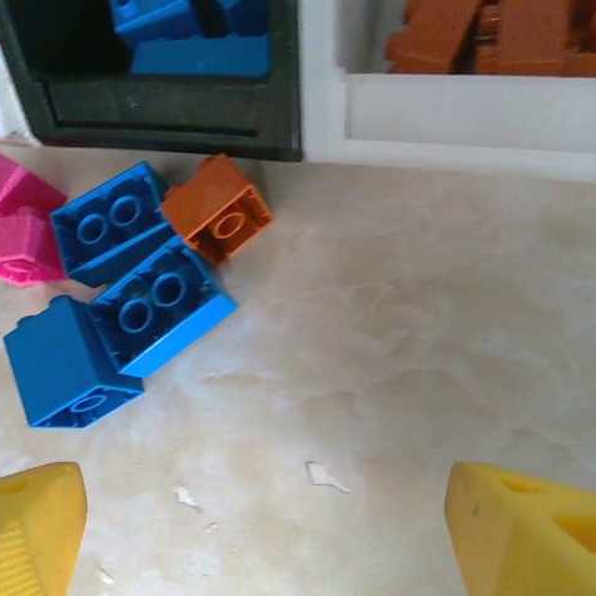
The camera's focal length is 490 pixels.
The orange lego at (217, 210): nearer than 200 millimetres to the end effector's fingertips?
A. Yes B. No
A

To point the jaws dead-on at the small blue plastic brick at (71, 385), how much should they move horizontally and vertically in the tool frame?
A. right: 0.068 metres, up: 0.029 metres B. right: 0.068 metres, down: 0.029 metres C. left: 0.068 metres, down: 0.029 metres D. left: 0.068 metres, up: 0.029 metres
C

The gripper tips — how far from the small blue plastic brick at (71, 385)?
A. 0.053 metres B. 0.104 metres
B

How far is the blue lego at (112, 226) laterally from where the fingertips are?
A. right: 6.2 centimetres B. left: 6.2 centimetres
B

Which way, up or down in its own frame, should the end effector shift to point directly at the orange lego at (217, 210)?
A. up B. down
A

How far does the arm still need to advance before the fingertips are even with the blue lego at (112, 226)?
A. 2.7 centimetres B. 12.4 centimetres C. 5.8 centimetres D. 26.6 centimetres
B

